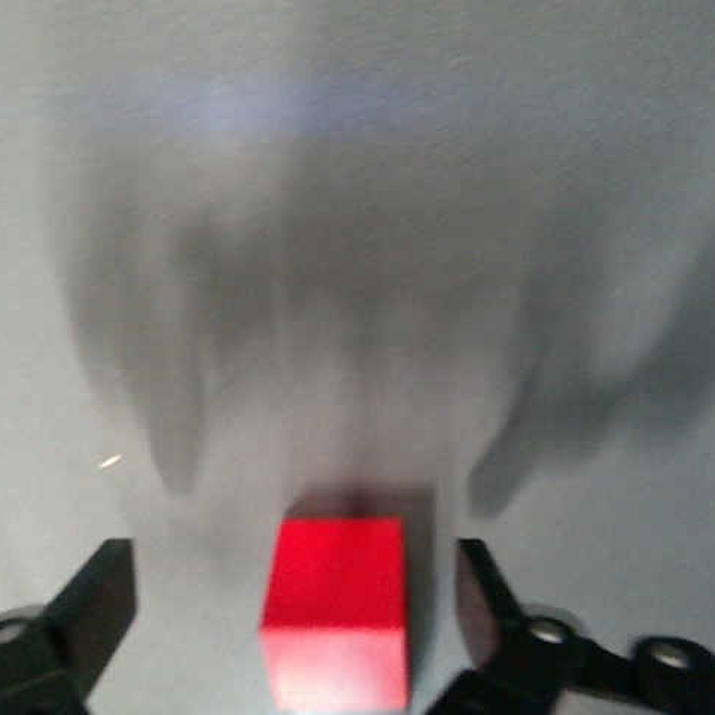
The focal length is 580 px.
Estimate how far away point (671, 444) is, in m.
0.142
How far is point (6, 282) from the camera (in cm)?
13.5
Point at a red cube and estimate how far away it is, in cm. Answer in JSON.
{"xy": [332, 632], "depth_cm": 13.2}
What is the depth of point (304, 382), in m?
0.142
